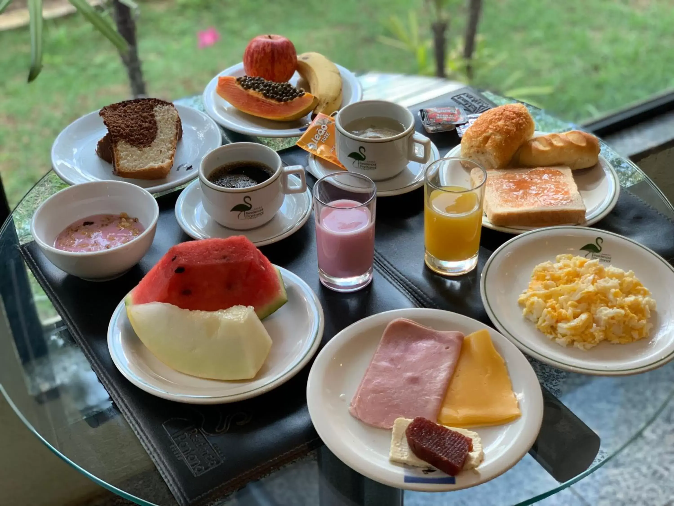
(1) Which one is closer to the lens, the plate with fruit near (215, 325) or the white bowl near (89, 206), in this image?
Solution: Looks like the plate with fruit.
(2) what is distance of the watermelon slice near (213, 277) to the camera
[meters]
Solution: That's 0.908m.
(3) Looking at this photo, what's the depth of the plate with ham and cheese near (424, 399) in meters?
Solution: Depth: 0.840m.
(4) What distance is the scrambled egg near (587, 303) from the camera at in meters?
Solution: Depth: 0.908m.
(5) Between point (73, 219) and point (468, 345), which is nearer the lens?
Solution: That would be point (468, 345).
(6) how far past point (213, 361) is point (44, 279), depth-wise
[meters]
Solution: Looks like 0.137m.
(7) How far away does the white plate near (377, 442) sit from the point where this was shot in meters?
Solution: Around 0.817m.
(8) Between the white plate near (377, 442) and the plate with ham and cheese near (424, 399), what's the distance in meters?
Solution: Around 0.054m.
